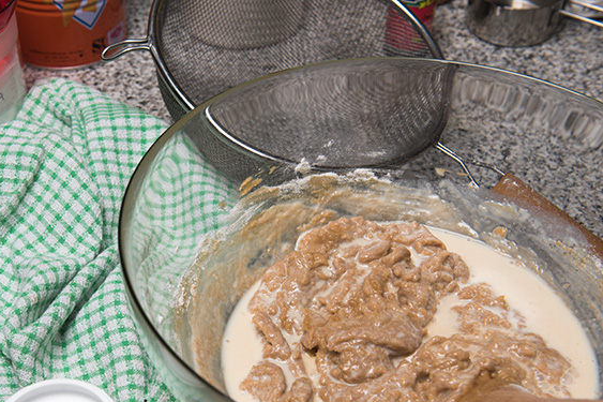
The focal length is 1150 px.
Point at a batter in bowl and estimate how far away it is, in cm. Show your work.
Position in the image: (402, 342)
Edge pixels: (228, 326), (594, 358)
Span in the image = √((594 − 228)² + (358 − 326)²) = 367 px
Physical span ≈ 22.0 cm
Depth = focal length × physical span ÷ span in the image = 1150 × 22.0 ÷ 367 = 68.9 cm
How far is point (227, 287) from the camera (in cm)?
73.7
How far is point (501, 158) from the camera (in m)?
0.769
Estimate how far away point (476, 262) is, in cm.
75.3
